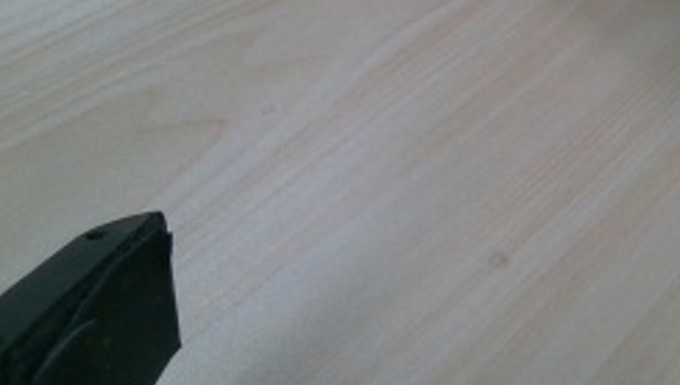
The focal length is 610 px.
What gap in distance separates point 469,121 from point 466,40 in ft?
0.111

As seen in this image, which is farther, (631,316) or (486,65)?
(486,65)

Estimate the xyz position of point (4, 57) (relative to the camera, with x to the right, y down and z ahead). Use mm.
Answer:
(-100, -40, 188)

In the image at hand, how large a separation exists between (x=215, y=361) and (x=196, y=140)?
6.5 centimetres

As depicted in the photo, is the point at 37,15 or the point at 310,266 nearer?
the point at 310,266

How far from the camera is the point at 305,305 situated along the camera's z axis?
0.167 metres

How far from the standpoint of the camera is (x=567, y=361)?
0.169 metres

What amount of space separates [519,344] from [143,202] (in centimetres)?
11.4

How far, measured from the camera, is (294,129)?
0.190 m

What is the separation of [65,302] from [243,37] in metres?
0.146

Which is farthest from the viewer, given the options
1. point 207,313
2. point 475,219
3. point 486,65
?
point 486,65

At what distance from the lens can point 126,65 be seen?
19.2 centimetres

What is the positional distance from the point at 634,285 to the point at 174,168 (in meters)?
0.143

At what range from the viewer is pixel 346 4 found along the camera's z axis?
0.213m

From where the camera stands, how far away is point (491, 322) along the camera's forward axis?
171 mm

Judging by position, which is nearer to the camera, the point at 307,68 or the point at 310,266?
the point at 310,266

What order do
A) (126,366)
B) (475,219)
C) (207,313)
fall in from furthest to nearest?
(475,219) → (207,313) → (126,366)

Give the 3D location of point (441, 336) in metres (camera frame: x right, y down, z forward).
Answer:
(0.029, 0.040, 0.168)

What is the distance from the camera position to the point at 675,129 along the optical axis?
8.21 inches

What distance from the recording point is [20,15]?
0.640ft

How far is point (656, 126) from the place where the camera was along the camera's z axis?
0.682 feet

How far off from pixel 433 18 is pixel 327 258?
9.9 cm

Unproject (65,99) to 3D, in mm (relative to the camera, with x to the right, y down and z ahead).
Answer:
(-81, -28, 185)
